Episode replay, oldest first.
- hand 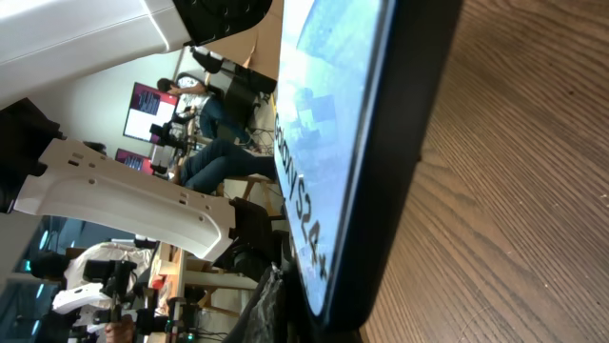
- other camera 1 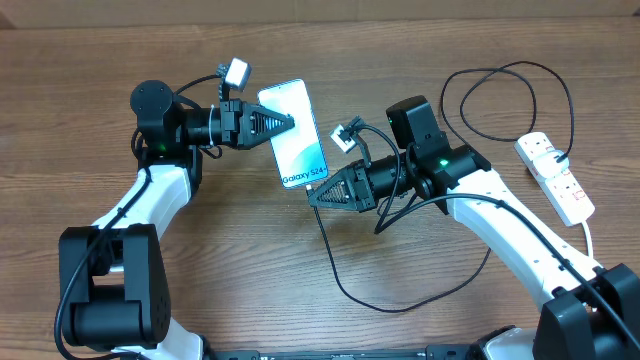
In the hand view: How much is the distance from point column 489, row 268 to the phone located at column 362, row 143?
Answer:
The straight-line distance between point column 489, row 268 and the phone located at column 362, row 143 is 11.1 inches.
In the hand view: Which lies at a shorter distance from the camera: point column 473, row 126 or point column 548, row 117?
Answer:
Of point column 473, row 126 and point column 548, row 117, the lower depth value goes to point column 548, row 117.
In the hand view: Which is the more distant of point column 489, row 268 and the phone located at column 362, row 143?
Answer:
Measured from the camera, the farther of point column 489, row 268 and the phone located at column 362, row 143 is point column 489, row 268.
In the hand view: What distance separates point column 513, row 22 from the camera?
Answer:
Point column 513, row 22 sits 11.8 inches from the camera.
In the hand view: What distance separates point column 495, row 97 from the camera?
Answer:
The z-distance from the camera to point column 495, row 97 is 11.6 inches.
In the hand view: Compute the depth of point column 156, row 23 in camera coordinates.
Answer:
Point column 156, row 23 appears at a camera distance of 7.8 inches.
